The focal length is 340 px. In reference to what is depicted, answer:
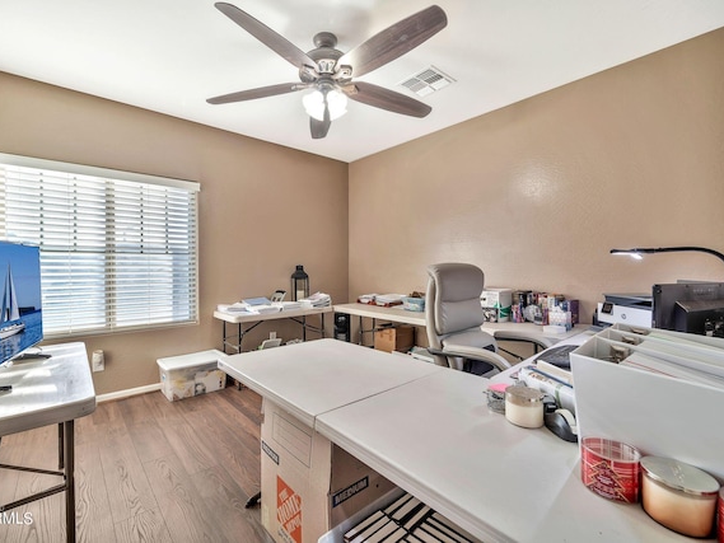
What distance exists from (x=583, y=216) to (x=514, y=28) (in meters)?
1.42

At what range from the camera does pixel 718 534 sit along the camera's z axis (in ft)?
1.75

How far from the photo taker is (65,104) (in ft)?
8.42

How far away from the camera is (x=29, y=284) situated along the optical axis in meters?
1.63

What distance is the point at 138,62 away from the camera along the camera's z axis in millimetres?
2247

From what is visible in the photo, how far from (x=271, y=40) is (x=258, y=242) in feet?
7.68

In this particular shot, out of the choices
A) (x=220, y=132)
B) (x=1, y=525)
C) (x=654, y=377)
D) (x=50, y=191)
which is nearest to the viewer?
(x=654, y=377)

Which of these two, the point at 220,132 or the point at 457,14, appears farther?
the point at 220,132

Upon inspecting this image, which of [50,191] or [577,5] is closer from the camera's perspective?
[577,5]

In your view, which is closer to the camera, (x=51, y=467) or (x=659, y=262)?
(x=51, y=467)

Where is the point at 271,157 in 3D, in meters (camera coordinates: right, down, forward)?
(-1.04, -1.31, 3.79)

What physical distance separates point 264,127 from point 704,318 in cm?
345

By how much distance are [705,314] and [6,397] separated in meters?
2.51

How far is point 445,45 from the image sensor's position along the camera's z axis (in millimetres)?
2148

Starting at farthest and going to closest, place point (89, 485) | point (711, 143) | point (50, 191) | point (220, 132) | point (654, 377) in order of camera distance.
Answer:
1. point (220, 132)
2. point (50, 191)
3. point (711, 143)
4. point (89, 485)
5. point (654, 377)

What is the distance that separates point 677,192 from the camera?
7.35 feet

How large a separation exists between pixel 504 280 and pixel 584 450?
102 inches

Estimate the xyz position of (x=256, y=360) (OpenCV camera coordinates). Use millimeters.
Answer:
(-465, 389, 1454)

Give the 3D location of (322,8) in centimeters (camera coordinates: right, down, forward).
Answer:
(-22, -143, 182)

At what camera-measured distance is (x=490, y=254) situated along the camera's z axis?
3.19 m

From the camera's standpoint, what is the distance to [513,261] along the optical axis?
119 inches

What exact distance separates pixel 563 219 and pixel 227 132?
3.24 metres

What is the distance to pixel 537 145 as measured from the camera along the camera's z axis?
2.86m
